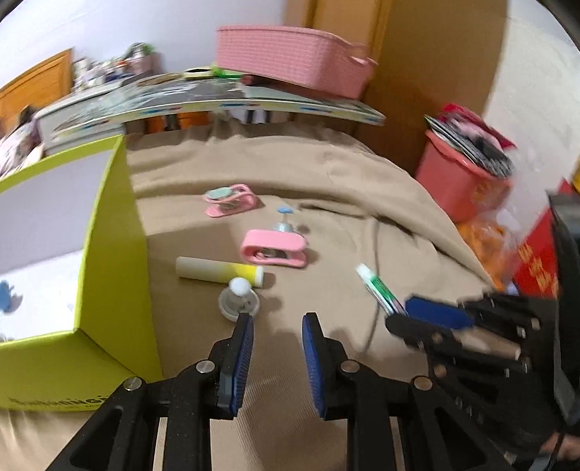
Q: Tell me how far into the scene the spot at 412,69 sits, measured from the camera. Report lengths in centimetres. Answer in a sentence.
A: The distance between the lens and the spot at 412,69 is 46.3 cm.
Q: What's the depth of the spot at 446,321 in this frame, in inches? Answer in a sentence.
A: From where the picture was taken, the spot at 446,321 is about 5.6 in away.
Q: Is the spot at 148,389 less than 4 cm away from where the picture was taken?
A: no
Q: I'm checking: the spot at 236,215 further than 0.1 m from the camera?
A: yes
